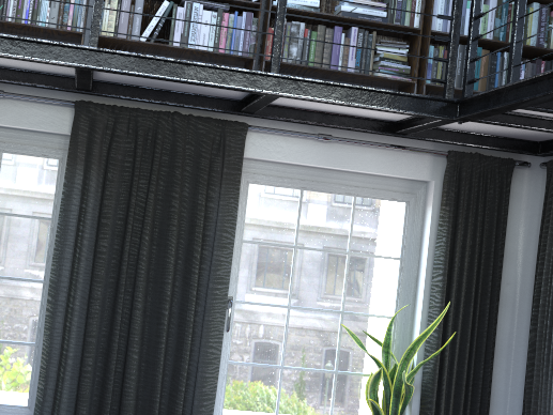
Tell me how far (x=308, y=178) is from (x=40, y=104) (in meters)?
1.56

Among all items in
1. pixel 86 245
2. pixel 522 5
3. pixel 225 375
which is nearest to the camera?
pixel 522 5

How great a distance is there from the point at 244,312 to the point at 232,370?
0.33 metres

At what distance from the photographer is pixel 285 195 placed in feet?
17.9

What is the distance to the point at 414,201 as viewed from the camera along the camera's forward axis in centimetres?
557

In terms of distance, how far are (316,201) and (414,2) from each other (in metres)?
1.25

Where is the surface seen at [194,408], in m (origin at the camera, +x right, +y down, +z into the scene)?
(-0.44, 1.06, 5.06)

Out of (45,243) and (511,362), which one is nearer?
(45,243)

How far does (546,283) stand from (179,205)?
203cm

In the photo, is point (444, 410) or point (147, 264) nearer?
point (147, 264)

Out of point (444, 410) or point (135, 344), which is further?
point (444, 410)

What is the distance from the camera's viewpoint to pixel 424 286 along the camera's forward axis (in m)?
5.46

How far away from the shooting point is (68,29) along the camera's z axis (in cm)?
481

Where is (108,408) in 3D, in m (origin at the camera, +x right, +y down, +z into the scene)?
(-0.88, 1.04, 4.96)

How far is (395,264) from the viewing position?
557cm

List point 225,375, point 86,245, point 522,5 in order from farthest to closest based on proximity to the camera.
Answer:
point 225,375 → point 86,245 → point 522,5

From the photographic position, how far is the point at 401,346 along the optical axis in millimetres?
5560

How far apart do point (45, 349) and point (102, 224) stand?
719mm

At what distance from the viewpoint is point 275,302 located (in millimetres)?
5430

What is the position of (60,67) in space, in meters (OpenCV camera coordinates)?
(-1.09, -0.71, 4.75)

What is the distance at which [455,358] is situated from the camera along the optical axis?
534 centimetres

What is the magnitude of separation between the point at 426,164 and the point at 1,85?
7.89 ft

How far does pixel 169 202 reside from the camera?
5054 mm
